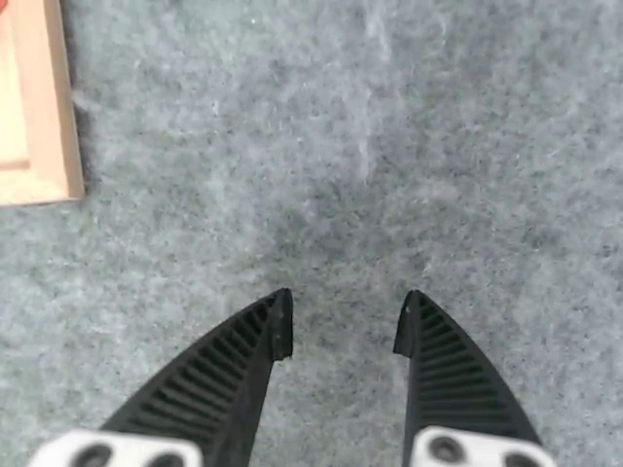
How far off is point (501, 161) from whoever took this picture in m?
Answer: ~0.136 metres
Calculate the distance from point (79, 248) to point (371, 409). [m]
Answer: ~0.103 metres
How far back from the lens is point (400, 175) in m?
Answer: ~0.135 metres
